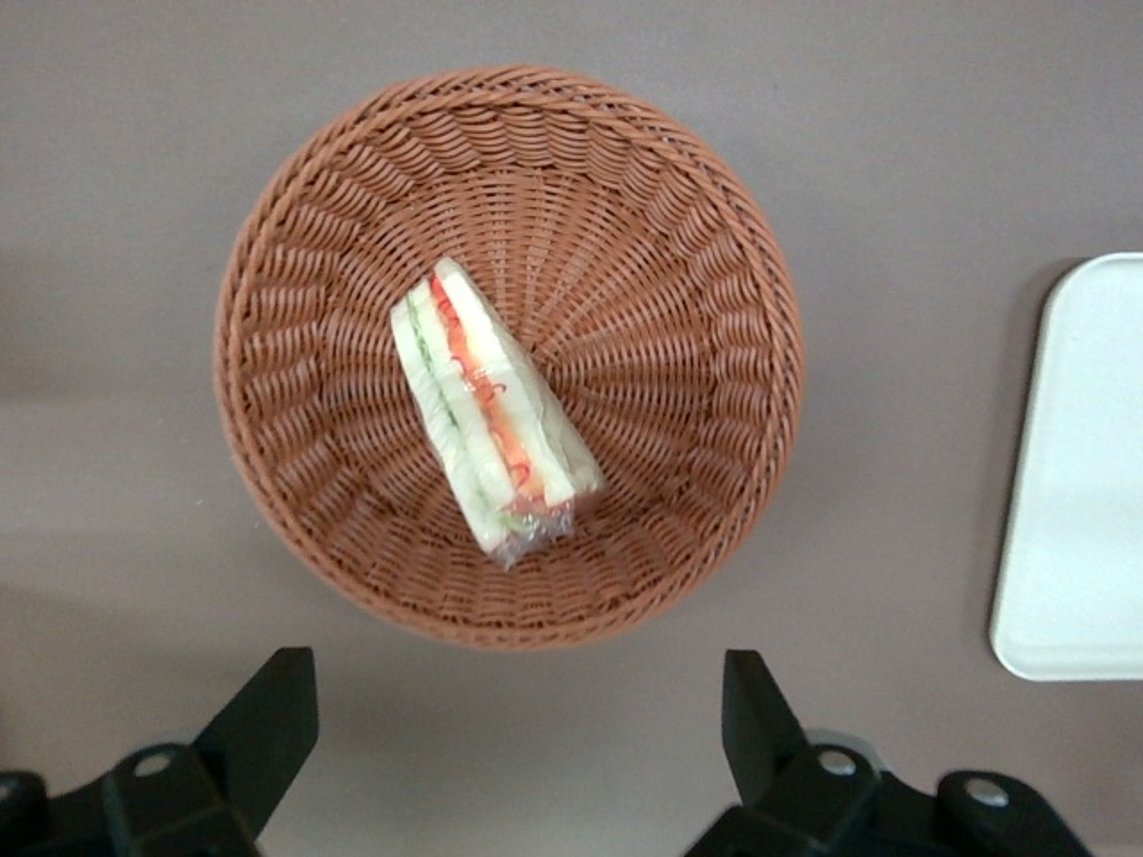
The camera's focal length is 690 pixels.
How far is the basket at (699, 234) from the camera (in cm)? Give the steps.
Physical size ≈ 28.8 cm
Edges: (270, 183), (748, 531)
Size in the image = sqrt((748 - 270)^2 + (531 - 183)^2) = 591 px
Depth = focal length * physical size / size in the image = 690 * 28.8 / 591 = 33.6 cm
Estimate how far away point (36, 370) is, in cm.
39.5
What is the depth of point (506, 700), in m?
0.46
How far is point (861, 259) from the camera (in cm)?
38.2
